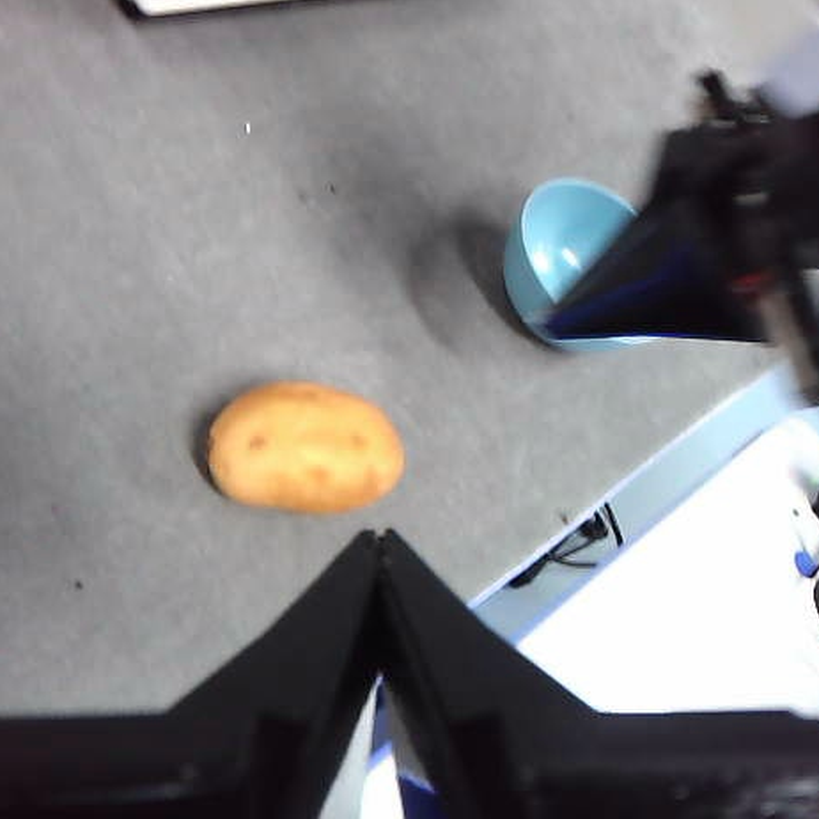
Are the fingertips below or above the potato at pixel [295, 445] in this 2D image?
below
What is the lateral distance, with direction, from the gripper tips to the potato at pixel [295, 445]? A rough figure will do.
4 centimetres to the left
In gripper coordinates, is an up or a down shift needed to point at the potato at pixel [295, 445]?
down
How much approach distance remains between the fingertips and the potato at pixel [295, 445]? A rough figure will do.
about 24 centimetres
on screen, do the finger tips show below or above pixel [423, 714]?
above
